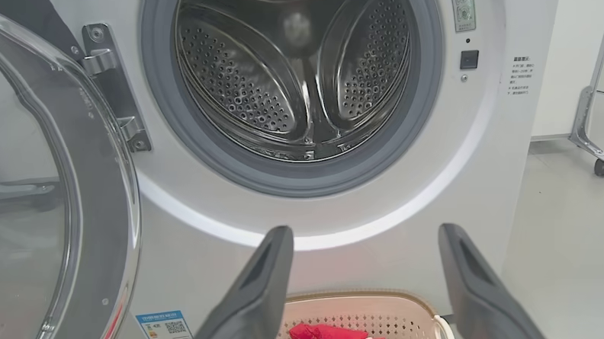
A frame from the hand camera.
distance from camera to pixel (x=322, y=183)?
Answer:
Looks like 464 millimeters.
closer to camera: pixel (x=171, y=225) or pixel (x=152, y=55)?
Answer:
It looks like pixel (x=152, y=55) is nearer.
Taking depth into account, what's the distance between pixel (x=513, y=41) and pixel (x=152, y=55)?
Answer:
Approximately 371 millimeters.
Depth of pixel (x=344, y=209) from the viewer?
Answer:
I'd estimate 482 millimeters.
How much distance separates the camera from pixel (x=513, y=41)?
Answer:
370 millimeters, roughly.
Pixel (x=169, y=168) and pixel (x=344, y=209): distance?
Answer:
Approximately 214 millimeters.
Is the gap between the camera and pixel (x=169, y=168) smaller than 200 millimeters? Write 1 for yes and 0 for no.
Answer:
0
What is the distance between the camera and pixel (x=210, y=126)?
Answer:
The camera is 445 millimeters from pixel (x=210, y=126).
